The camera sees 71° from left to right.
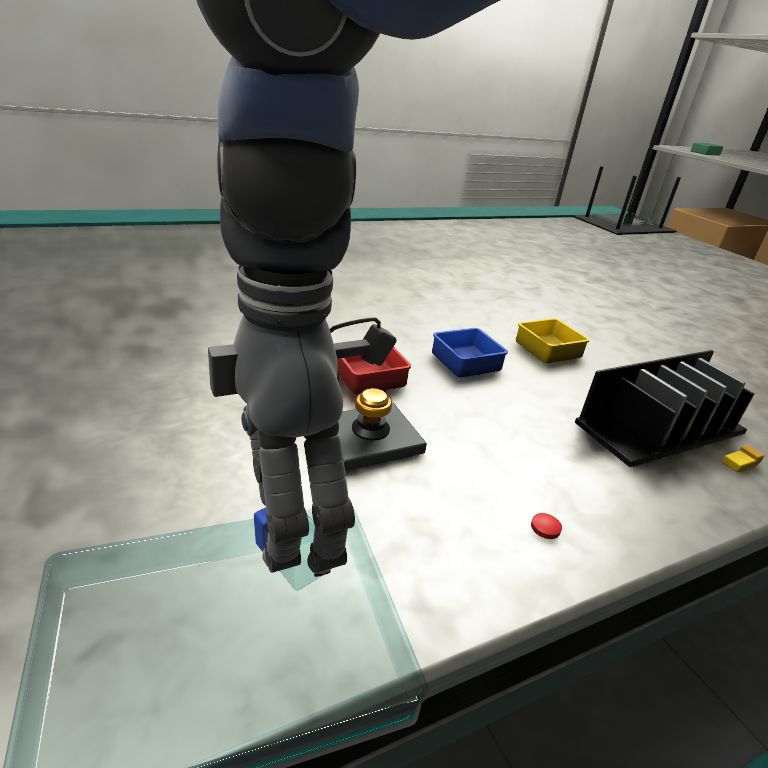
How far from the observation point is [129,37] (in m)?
2.239

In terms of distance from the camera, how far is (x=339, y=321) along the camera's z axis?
121.1 cm

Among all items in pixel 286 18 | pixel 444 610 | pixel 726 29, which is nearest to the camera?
pixel 286 18

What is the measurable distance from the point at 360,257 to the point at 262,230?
1.333m

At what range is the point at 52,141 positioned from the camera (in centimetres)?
230.7

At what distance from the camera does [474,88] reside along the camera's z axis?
2.995 m

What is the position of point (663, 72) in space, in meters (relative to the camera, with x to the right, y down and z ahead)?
(1.802, -2.008, 3.466)

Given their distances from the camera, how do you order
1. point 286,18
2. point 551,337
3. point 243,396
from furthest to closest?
point 551,337 > point 243,396 > point 286,18

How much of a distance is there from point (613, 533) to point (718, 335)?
908mm

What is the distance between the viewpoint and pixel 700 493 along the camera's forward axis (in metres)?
0.825

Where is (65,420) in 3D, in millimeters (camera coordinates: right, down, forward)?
(-482, 55, 813)

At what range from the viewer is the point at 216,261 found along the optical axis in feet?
4.757

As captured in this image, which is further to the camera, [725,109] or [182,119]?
[725,109]

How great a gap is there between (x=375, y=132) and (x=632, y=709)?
273.6 centimetres

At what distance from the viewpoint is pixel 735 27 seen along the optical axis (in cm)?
366.3

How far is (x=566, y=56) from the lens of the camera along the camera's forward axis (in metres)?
3.136

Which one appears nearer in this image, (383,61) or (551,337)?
(551,337)

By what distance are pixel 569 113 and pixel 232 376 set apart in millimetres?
3649

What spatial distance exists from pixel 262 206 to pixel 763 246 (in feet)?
10.326

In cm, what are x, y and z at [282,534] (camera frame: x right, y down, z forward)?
(-6.6, 9.8, 35.1)

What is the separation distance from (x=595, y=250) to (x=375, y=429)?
4.864 ft

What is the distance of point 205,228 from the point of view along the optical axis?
5.528 feet

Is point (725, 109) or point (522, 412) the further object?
point (725, 109)
